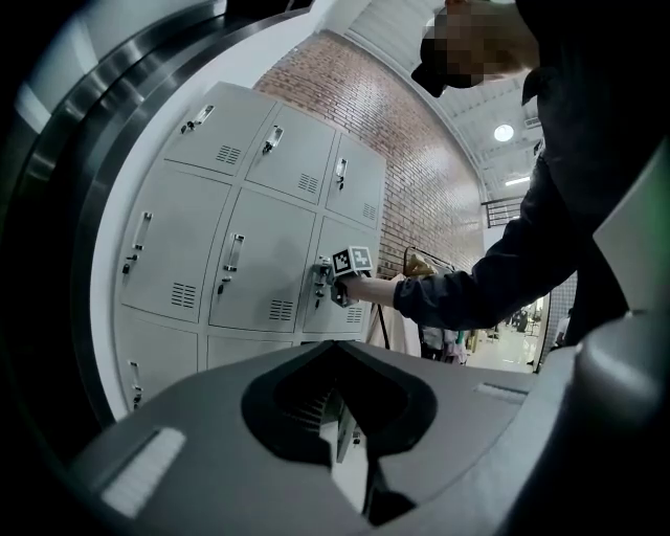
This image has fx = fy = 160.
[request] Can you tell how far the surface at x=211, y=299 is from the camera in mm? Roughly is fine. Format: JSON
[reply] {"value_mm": 375}
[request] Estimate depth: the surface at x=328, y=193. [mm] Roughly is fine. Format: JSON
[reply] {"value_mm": 575}
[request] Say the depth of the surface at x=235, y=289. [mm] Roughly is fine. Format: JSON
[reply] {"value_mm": 410}
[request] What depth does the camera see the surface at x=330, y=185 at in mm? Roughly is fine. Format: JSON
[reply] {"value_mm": 580}
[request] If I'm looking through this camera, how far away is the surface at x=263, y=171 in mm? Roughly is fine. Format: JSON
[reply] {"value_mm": 449}
